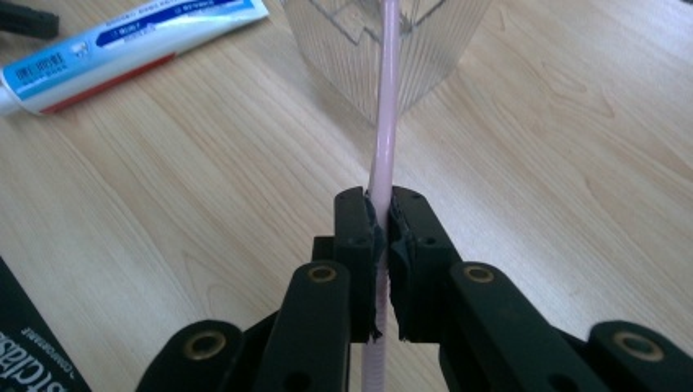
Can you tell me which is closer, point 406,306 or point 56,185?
point 406,306

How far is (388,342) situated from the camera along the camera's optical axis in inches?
8.88

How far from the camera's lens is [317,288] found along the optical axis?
0.214 feet

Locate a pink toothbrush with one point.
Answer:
(384,123)

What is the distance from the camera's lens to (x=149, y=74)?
0.280 meters

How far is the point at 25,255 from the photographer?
25.4 cm

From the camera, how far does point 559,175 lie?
242 millimetres

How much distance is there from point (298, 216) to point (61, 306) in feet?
0.576

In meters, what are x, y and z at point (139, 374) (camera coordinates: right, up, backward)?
(-0.135, -0.118, -0.231)

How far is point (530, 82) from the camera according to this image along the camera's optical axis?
10.14 inches

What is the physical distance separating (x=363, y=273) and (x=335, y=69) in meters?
0.190

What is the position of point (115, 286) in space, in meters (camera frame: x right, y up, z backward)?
(-0.160, -0.063, -0.245)

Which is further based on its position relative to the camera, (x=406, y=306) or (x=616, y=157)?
(x=616, y=157)

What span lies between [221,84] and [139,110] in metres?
0.067

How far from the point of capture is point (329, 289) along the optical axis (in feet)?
0.213

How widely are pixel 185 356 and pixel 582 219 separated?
0.257 m

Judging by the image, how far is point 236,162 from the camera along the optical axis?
259 millimetres

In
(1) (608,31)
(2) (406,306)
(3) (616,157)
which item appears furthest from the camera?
(1) (608,31)
